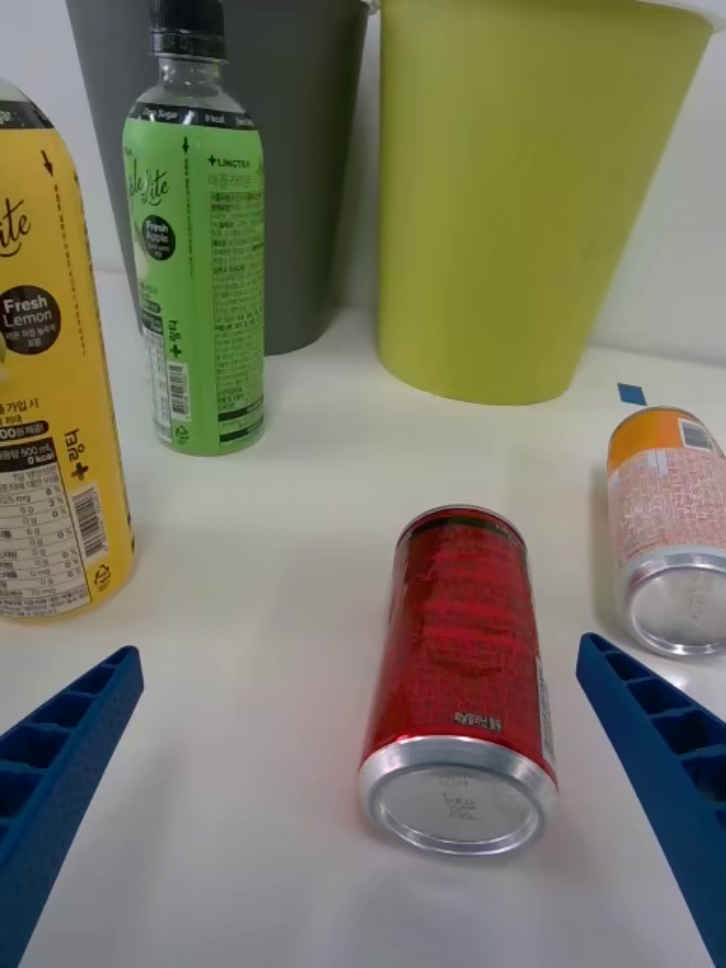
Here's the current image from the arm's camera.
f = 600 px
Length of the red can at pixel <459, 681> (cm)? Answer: about 11.0 cm
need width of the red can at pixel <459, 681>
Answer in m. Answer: about 0.047 m
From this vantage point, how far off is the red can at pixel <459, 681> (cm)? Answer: about 15.6 cm
